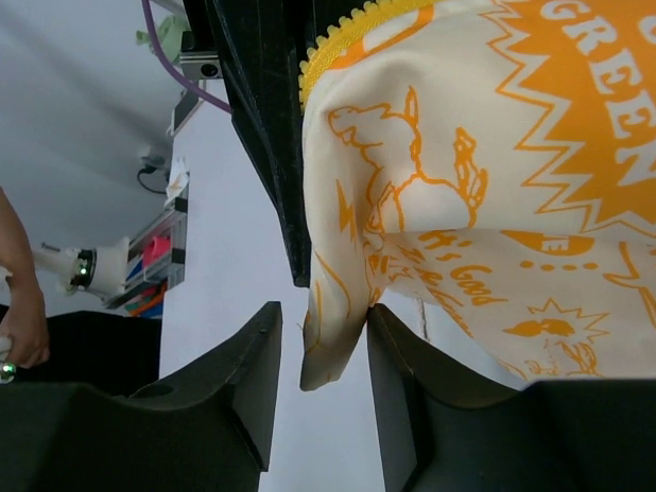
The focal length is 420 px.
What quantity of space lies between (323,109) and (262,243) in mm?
508

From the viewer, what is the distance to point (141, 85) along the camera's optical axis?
3.303ft

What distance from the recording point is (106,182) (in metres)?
1.335

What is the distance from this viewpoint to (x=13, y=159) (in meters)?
1.165

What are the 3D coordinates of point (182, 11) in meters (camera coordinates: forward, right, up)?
(0.721, -0.252, 0.405)

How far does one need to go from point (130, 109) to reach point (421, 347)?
1176mm

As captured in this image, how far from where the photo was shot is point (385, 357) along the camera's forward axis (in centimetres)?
10.5

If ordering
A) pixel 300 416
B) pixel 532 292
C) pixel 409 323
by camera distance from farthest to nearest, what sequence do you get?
pixel 300 416 → pixel 409 323 → pixel 532 292

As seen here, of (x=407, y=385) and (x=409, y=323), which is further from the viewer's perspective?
(x=409, y=323)

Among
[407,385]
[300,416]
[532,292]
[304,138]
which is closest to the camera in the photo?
[407,385]

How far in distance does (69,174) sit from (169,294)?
0.729 meters

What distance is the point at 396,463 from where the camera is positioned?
0.299 feet

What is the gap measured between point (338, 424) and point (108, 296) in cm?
76.9

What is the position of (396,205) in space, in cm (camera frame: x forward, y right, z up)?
(11.0, 1.8, 1.1)

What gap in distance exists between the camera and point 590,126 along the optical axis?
8.2cm

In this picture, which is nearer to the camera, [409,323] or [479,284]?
[479,284]

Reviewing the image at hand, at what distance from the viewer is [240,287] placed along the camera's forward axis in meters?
0.619

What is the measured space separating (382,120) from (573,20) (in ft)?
0.138

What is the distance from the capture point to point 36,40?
876 mm

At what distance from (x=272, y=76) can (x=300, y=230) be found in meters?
0.042

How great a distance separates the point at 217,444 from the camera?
0.064 meters

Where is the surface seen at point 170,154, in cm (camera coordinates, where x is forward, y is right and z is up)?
(124.8, -47.0, 27.4)

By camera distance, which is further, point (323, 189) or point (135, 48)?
point (135, 48)
